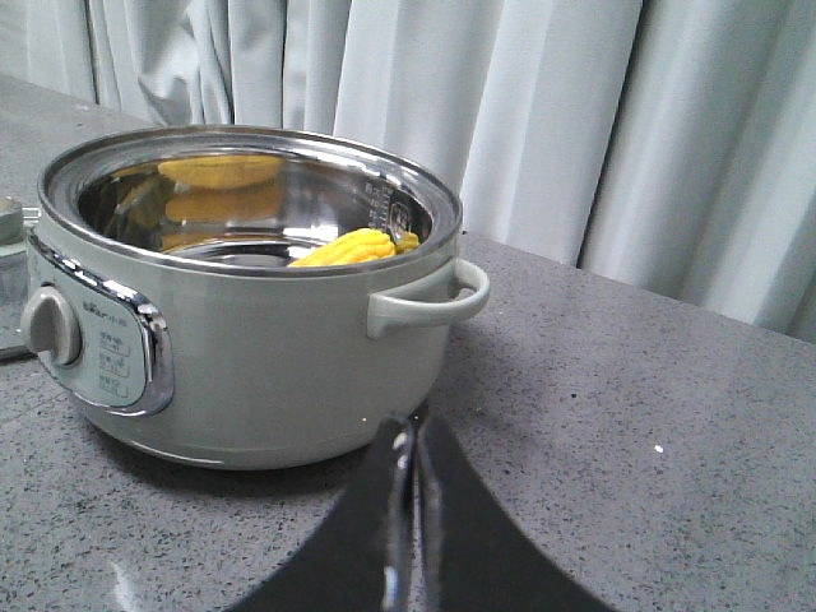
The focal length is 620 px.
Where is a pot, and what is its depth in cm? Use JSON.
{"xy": [244, 319], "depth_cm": 28.5}
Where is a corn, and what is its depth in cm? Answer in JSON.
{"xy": [356, 247], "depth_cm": 41.3}
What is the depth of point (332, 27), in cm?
72.4
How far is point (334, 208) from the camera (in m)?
0.489
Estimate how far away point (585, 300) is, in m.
0.600
